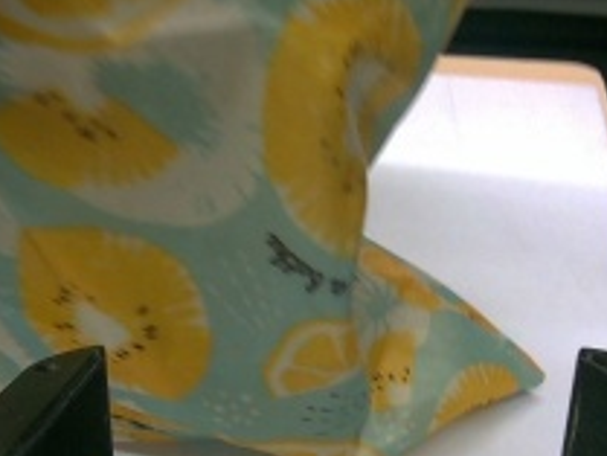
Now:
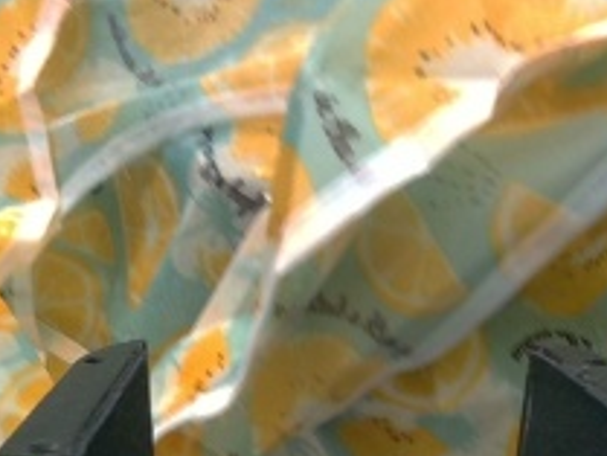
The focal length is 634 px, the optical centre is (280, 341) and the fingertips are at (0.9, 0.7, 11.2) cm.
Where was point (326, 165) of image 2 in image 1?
out of view
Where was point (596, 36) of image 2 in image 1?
out of view
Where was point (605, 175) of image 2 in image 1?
out of view
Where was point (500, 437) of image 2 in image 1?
[251, 112]
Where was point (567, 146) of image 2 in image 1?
out of view
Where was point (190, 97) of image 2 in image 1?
out of view
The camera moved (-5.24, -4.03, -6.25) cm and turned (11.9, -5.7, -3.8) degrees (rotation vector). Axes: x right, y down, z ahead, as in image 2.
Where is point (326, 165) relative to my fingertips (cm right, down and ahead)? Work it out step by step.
In image 1: out of view, so can't triangulate
Estimated depth ≈ 13.0 cm
Right of the camera = (x - centre x) × depth / focal length = (326 - 280) × 13.0 / 634 = 0.9 cm
Down from the camera = (y - centre y) × depth / focal length = (165 - 341) × 13.0 / 634 = -3.6 cm
From the fingertips = (right, down, depth) - fingertips = (0.9, -3.6, 13.0) - (0.9, 0.7, 11.2) = (0.0, -4.3, 1.8) cm
Is that point where the fingertips would close? no
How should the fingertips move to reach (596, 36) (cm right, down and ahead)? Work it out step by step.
In image 1: out of view, so can't triangulate
Estimated depth ≈ 10.3 cm
Right of the camera = (x - centre x) × depth / focal length = (596 - 280) × 10.3 / 634 = 5.1 cm
Down from the camera = (y - centre y) × depth / focal length = (36 - 341) × 10.3 / 634 = -5.0 cm
From the fingertips = (right, down, depth) - fingertips = (5.1, -5.0, 10.3) - (0.9, 0.7, 11.2) = (4.2, -5.7, -0.9) cm
Is that point where the fingertips would close? no
